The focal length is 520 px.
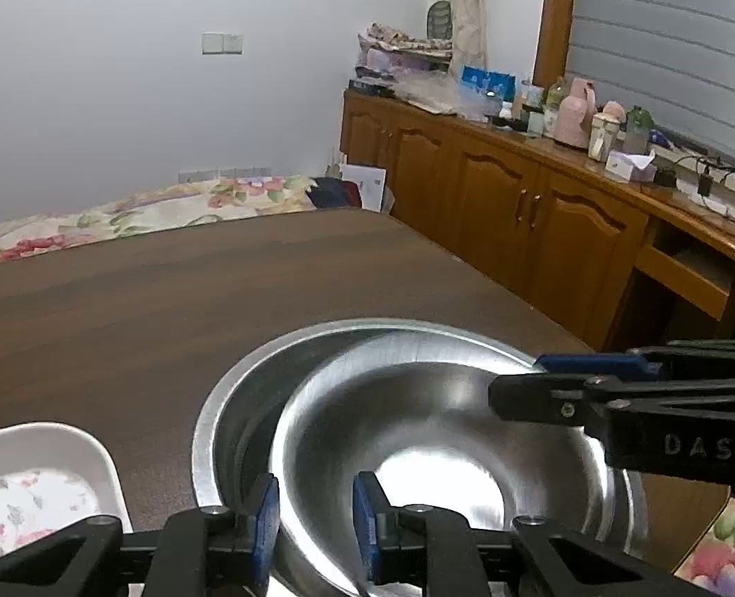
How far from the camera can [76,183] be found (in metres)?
1.774

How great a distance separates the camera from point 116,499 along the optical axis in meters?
0.171

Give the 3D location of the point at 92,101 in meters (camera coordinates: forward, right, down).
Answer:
(1.669, -1.004, -0.783)

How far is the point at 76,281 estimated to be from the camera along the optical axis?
36.1 cm

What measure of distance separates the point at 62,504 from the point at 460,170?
5.402ft

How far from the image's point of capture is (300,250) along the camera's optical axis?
1.496 ft

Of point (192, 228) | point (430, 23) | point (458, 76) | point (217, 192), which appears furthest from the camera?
point (430, 23)

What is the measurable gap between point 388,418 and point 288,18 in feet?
6.971

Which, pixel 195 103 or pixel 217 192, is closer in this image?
pixel 217 192

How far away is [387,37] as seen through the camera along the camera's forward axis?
1983 millimetres

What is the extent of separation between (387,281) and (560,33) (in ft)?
5.794

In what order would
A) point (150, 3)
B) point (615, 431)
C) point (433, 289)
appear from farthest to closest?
1. point (150, 3)
2. point (433, 289)
3. point (615, 431)

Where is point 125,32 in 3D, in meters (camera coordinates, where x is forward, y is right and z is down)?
(1.615, -0.864, -1.035)

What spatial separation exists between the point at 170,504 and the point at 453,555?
160 millimetres

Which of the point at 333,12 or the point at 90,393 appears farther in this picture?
the point at 333,12

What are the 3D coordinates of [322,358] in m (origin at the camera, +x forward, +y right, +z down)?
(0.211, -0.018, 0.024)

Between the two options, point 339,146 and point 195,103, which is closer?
point 195,103

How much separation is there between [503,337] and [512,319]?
0.035 meters

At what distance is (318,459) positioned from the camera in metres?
0.179

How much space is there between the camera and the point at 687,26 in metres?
1.298

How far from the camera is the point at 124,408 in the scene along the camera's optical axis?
0.249 m

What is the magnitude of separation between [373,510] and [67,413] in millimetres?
202

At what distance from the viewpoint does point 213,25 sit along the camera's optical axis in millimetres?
1777
